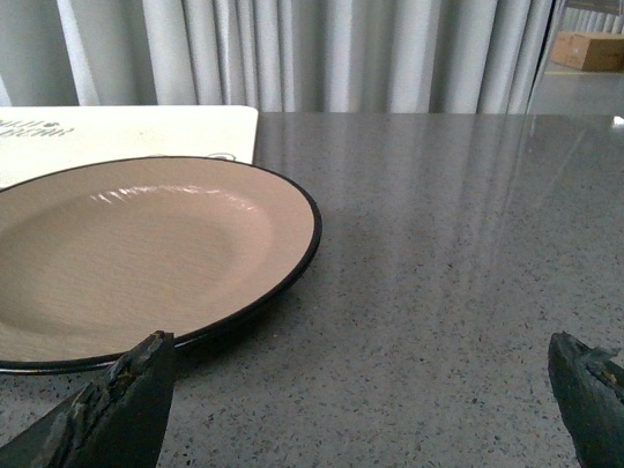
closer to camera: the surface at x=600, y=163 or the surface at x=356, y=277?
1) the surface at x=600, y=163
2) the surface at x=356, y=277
2
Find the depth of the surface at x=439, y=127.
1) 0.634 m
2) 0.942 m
1
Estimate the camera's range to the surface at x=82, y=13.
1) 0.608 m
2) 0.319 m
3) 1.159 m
1
